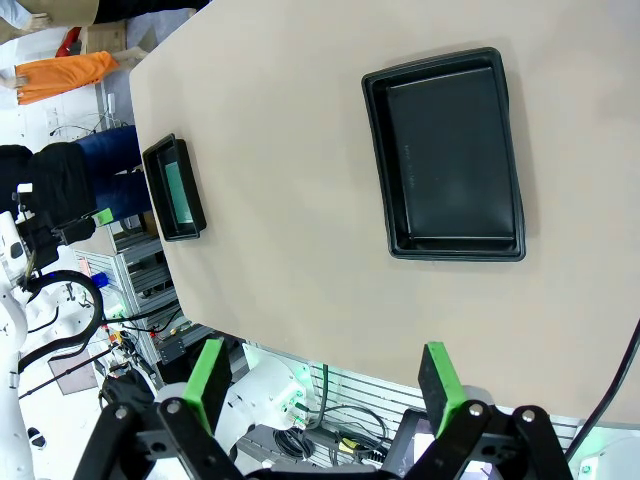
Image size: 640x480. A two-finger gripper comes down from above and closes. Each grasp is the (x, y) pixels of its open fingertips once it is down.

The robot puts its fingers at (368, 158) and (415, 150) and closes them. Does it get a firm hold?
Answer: Yes

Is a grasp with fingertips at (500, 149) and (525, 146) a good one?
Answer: Yes

